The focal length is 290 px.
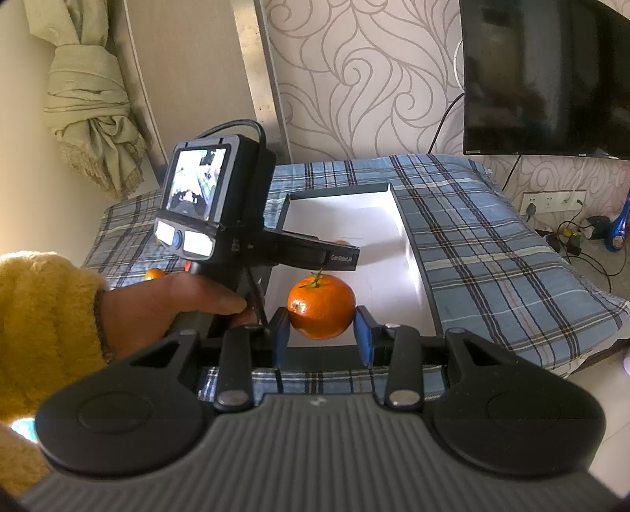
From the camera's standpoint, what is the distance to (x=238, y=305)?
0.612ft

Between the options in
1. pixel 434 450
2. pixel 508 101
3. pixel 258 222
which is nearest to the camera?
pixel 434 450

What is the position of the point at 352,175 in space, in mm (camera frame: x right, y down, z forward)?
(66, -135, 584)

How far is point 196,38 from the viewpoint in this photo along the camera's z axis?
52.1cm

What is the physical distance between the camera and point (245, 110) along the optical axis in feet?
2.10

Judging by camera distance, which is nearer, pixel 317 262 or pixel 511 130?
pixel 317 262

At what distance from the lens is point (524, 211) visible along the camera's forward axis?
82.5 centimetres

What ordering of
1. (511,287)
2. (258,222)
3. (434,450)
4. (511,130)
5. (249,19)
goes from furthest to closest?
(511,130) > (249,19) > (511,287) > (258,222) > (434,450)

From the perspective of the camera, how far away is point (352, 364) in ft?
0.80

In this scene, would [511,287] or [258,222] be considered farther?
[511,287]

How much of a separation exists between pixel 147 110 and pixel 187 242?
679 mm

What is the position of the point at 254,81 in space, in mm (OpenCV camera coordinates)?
(-151, -366, 587)

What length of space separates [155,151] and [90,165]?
20.1 cm

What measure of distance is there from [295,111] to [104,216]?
1.889 ft

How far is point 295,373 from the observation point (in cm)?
25.5

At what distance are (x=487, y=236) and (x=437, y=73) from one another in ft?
1.56

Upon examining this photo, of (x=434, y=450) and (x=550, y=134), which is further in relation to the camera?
(x=550, y=134)

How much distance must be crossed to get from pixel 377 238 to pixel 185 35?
0.64 metres

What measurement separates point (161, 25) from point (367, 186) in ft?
2.09

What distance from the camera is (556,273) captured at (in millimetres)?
285

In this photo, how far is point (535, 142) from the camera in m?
0.61

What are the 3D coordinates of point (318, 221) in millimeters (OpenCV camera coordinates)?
(-2, -31, 461)

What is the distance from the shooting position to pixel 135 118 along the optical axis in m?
0.62
